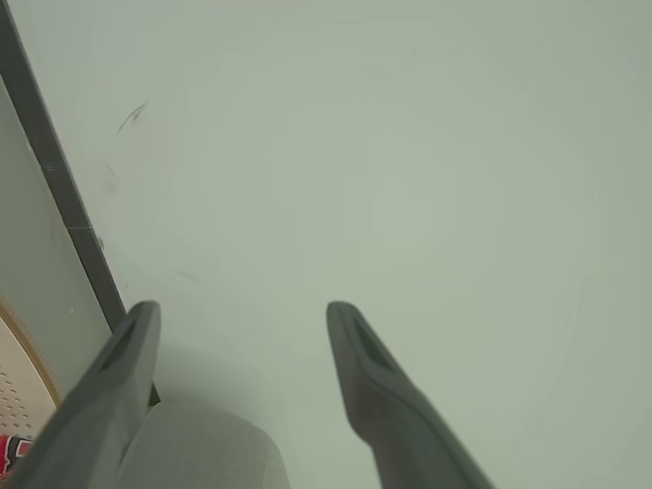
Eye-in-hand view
### Please give distance of pixel x=595, y=296 from pixel x=281, y=157.
(a) 1.839 m
(b) 0.451 m
(c) 0.911 m
(d) 0.223 m
(b)

### How far from the camera would you say pixel x=169, y=2 is?
(a) 0.233 m
(b) 0.453 m
(b)

### In terms of distance to the camera, which is greater: pixel x=471, y=87 or pixel x=595, y=296?
(a) pixel x=595, y=296
(b) pixel x=471, y=87
(a)

### Give the depth of pixel x=45, y=183 relative to the camera.
(a) 0.851 m
(b) 0.565 m
(b)

### Could you estimate how far pixel x=82, y=56 is from the camera?
(a) 0.483 m
(b) 0.705 m
(a)

